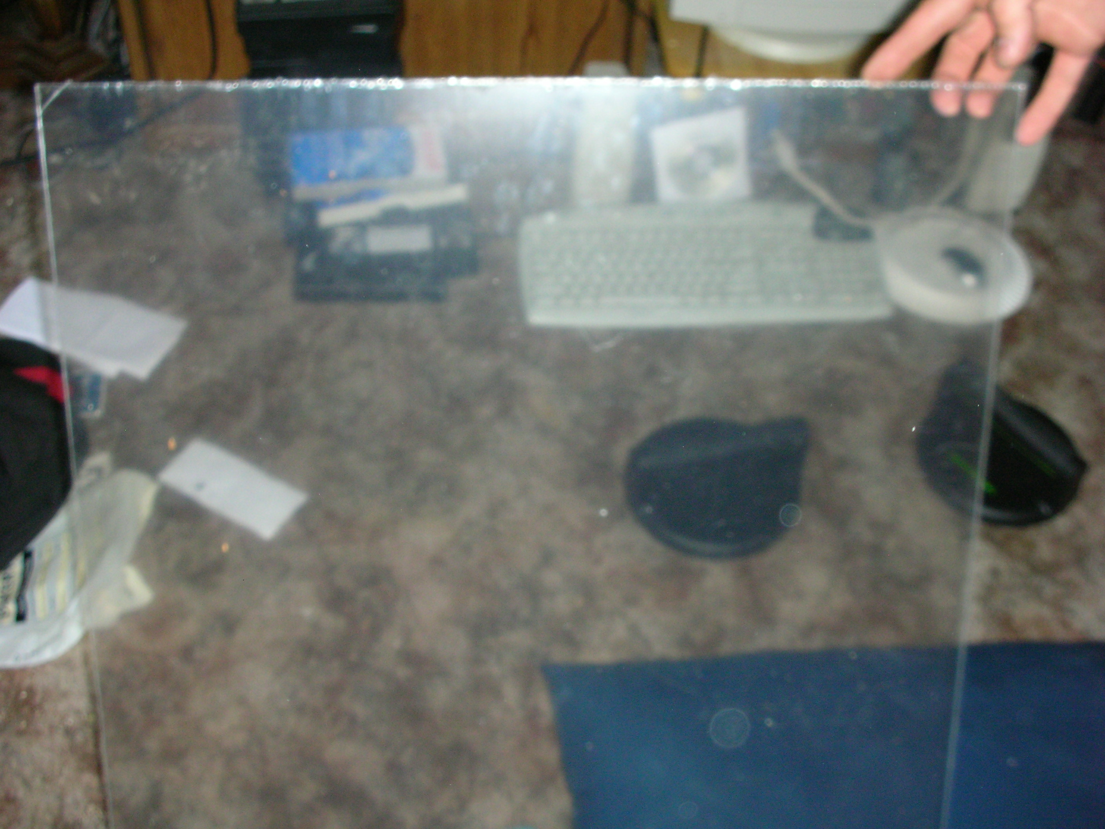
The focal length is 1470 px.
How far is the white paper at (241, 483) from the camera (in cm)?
163.1
